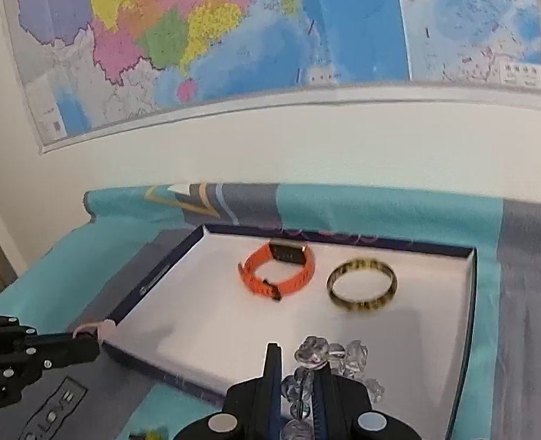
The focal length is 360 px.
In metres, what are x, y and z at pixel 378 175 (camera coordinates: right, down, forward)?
(0.114, -0.049, 0.372)

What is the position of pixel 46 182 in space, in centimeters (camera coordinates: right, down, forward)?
(-56.1, -11.0, 78.1)

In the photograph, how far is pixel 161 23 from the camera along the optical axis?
404 mm

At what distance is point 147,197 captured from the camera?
547 millimetres

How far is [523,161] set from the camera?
0.282 meters

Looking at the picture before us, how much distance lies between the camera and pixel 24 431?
23.2 centimetres

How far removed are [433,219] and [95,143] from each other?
0.562 m

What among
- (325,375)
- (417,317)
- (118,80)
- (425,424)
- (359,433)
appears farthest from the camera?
(118,80)

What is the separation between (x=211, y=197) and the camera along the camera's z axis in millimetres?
479

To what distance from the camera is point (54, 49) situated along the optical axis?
1.726ft

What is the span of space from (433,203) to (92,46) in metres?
0.538

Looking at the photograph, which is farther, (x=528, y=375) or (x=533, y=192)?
(x=533, y=192)

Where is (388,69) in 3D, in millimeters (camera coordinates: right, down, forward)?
(110, -148, 314)

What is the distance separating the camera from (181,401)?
0.244 metres

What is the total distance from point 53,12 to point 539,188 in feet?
2.496

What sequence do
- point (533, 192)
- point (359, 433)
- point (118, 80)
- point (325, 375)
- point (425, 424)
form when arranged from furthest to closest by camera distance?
point (118, 80) → point (533, 192) → point (425, 424) → point (325, 375) → point (359, 433)

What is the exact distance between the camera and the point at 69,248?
1.768 ft

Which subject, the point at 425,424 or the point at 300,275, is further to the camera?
the point at 300,275

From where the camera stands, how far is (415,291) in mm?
283

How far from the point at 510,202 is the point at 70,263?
0.581 meters

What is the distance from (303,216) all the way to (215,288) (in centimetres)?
13.3

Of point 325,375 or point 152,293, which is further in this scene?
point 152,293

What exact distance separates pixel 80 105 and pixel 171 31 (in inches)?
10.53
